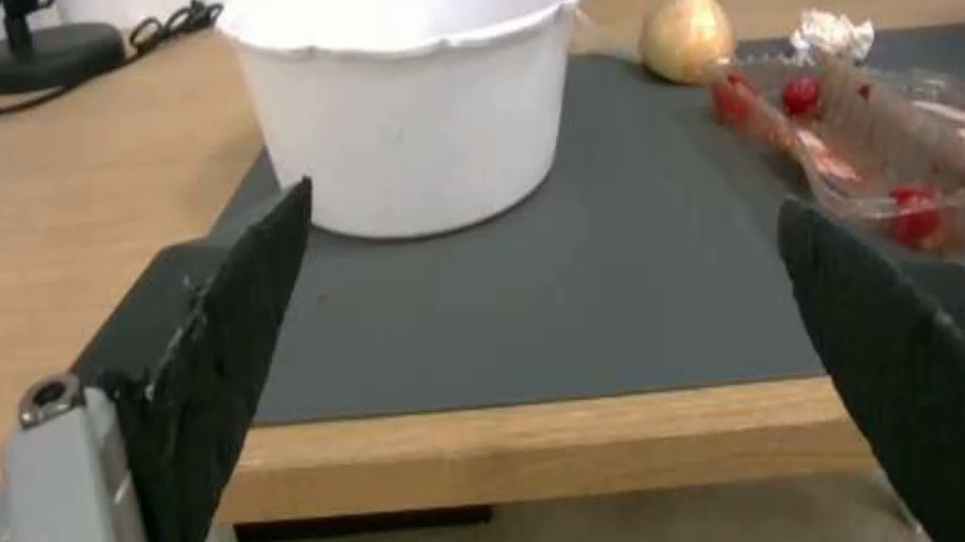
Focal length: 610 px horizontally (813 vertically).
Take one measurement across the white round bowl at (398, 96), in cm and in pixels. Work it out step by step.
Physical size ~ 17.6 cm
Edge pixels: (258, 117), (564, 73)
Size in pixels = sqrt((564 - 258)**2 + (117 - 73)**2) = 309 px
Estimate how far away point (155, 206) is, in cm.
40.5
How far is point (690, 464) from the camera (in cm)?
24.3
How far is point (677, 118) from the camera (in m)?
0.45
